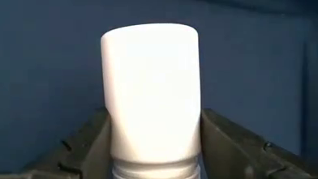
> What's the distance to point (248, 91) from the camera position in cm? Digits only.
20.4
> How far back from the lens is point (251, 19) in cm? Digits only.
20.9
> For this image, determine the depth of point (135, 96). [cm] Digits only.
9.3
> Does the small white bottle at (151, 102) lie farther from the camera than point (265, 165)?
yep
